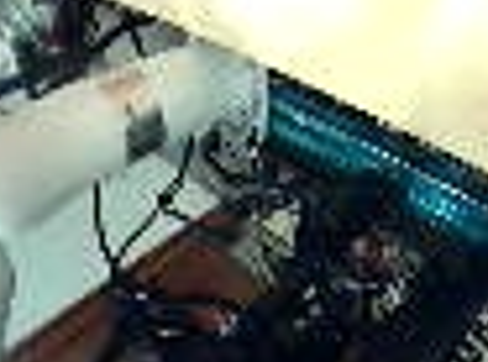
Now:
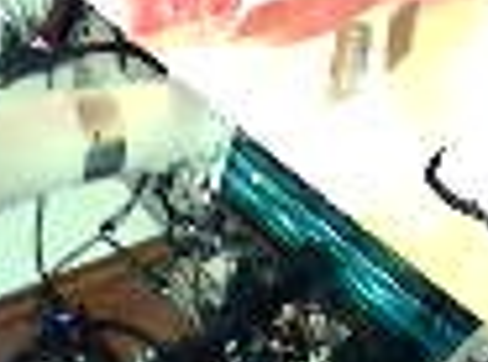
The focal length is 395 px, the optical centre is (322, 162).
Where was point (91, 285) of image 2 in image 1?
[166, 264]
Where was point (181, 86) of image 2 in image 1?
[202, 43]
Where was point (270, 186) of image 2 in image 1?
[316, 124]
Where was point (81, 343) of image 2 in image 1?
[163, 319]
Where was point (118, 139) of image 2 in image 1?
[153, 109]
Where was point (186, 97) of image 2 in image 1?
[210, 52]
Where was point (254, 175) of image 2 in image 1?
[298, 117]
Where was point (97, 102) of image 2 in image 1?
[123, 79]
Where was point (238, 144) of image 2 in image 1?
[275, 87]
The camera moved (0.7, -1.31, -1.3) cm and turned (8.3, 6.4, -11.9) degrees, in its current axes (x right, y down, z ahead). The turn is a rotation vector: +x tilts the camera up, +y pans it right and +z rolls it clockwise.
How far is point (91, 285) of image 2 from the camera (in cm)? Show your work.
Same point in image 1: (166, 264)
Lens distortion: too large to triangulate
Depth ≈ 148.2 cm
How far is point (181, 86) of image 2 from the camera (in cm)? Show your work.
Same point in image 1: (202, 43)
Lens distortion: too large to triangulate
Depth ≈ 42.6 cm
